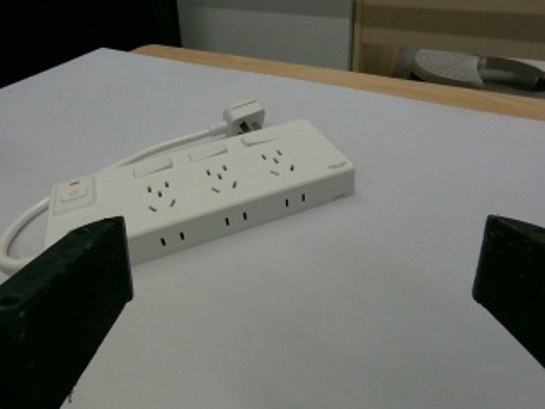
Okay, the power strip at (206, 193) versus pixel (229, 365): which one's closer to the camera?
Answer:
Pixel (229, 365), by the look of it.
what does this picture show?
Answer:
A white power strip with its cord and plug on a pale table, seen between two dark gripper fingers.
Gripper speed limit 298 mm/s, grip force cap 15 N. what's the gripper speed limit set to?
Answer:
298 mm/s
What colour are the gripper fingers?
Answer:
They're black or very dark.
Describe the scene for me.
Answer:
A white power strip lies on a pale tabletop, with its cord looping around behind it and the plug resting by its back edge. Two dark gripper fingers come in from the left and right edges. Behind the table's wooden edge there's a grey object, partly in view.
